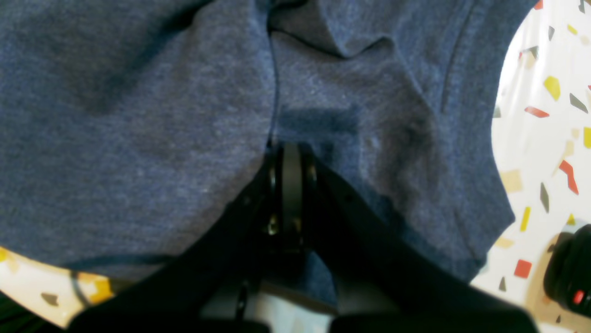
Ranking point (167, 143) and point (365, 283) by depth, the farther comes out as point (167, 143).
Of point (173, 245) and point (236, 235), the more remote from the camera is point (173, 245).
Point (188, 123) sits 0.111 m from the camera.
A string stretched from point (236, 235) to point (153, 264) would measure 0.063 m.
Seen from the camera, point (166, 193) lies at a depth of 0.109 m.
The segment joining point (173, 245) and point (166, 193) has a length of 0.022 m.
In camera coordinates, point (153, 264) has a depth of 0.106 m.
